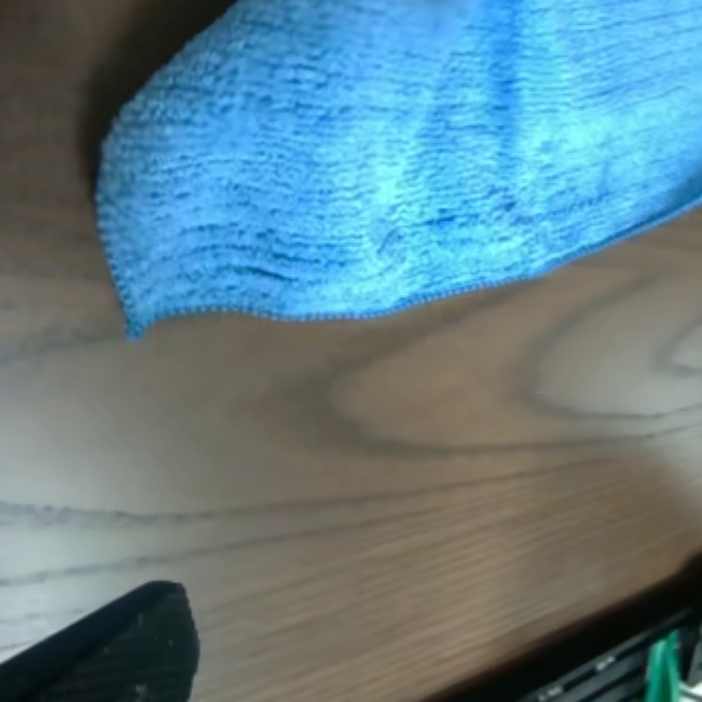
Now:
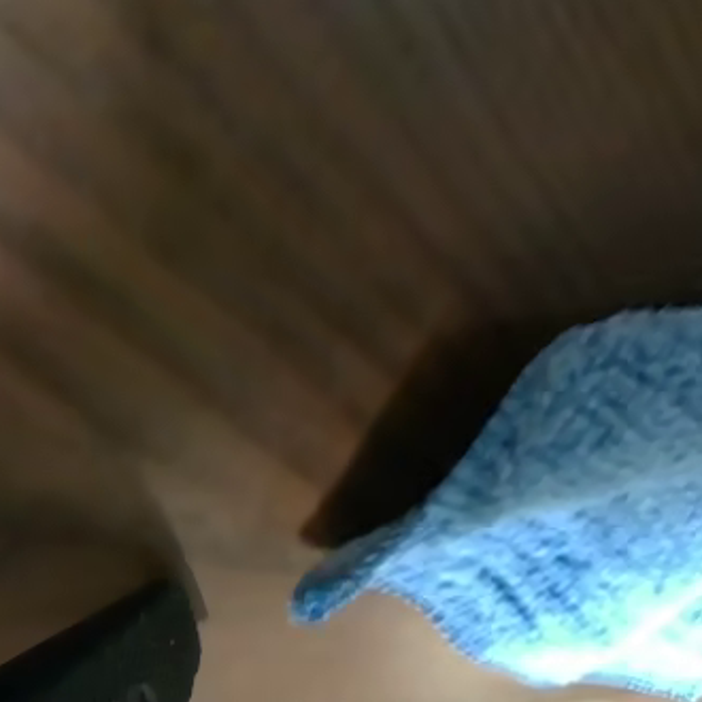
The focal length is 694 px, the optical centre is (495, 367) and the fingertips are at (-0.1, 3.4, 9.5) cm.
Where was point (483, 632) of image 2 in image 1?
[275, 301]
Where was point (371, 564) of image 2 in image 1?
[134, 295]
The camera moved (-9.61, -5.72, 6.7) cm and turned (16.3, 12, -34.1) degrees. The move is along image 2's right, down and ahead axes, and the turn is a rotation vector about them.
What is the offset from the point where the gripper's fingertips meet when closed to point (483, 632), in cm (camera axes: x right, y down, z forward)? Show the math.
Match in image 1: (275, 301)
Lens distortion: small
Without the rotation = (275, 301) rotated by (-16.3, -12, 34.1) degrees = (138, 326)
Disparity in x = 138 - 483 = -345 px
Pixels from centre = 138 - 495 = -357 px
Depth = (focal length · move right - pixels from centre · move ahead) / disparity = (694 · (-9.61) - (-357) · 6.7) / (-345) = (-6669.34 - (-2391.9)) / (-345) = -4277.44 / (-345) = 12.4 cm
Right of the camera = (x - centre x) · depth / focal length = (483 - 495) · 12.4 / 694 = -0.2 cm
Down from the camera = (y - centre y) · depth / focal length = (632 - 367) · 12.4 / 694 = 4.7 cm
From the fingertips = (right, down, depth) - fingertips = (-0.2, 4.7, 12.4) - (-0.1, 3.4, 9.5) = (-0.1, 1.3, 2.9) cm
Between the fingers? no
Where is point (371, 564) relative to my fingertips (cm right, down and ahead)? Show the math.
Match in image 1: (134, 295)
Lens distortion: small
Without the rotation = (134, 295) rotated by (-16.3, -12, 34.1) degrees = (9, 231)
Disparity in x = 9 - 371 = -362 px
Pixels from centre = 9 - 495 = -486 px
Depth = (focal length · move right - pixels from centre · move ahead) / disparity = (694 · (-9.61) - (-486) · 6.7) / (-362) = (-6669.34 - (-3256.2)) / (-362) = -3413.14 / (-362) = 9.4 cm
Right of the camera = (x - centre x) · depth / focal length = (371 - 495) · 9.4 / 694 = -1.7 cm
Down from the camera = (y - centre y) · depth / focal length = (564 - 367) · 9.4 / 694 = 2.7 cm
From the fingertips = (right, down, depth) - fingertips = (-1.7, 2.7, 9.4) - (-0.1, 3.4, 9.5) = (-1.6, -0.7, -0.1) cm
Between the fingers? yes
